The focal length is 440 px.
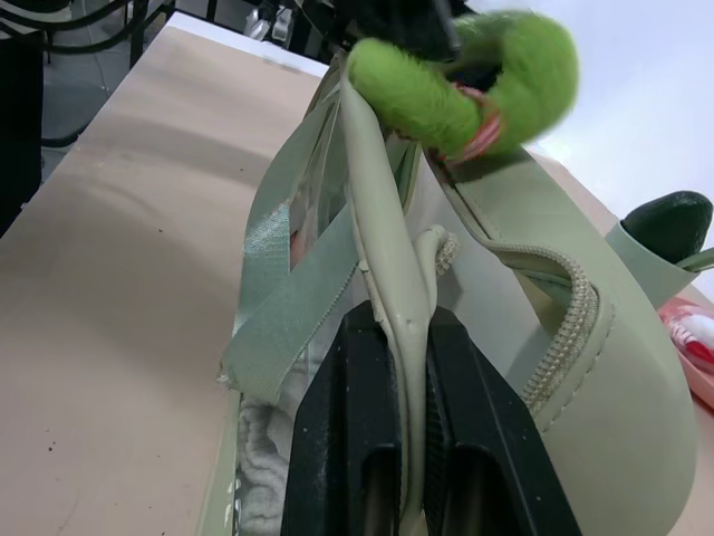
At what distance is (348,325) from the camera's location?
75 millimetres

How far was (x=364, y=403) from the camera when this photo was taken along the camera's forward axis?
0.06 m

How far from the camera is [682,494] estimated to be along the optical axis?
7.9cm

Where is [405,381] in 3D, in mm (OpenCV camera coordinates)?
(9, 18, 69)

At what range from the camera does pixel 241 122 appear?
475 mm

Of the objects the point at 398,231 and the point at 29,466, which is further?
the point at 29,466

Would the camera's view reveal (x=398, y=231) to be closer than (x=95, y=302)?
Yes

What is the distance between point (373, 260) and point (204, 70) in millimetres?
564

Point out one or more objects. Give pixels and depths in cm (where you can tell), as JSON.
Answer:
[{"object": "keychain", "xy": [418, 98]}, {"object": "pouch", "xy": [407, 290], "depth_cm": 7.7}]

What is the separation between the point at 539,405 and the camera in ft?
0.25

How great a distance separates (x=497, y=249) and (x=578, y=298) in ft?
0.09

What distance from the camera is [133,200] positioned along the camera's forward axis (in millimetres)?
311

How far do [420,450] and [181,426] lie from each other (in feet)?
0.54

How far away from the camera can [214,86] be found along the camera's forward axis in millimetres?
528

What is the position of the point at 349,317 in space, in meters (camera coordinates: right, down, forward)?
(0.000, 0.009, 0.078)

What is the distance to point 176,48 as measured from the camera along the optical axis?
57.4 cm

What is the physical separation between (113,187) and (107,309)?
12.2 centimetres

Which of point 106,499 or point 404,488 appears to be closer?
point 404,488
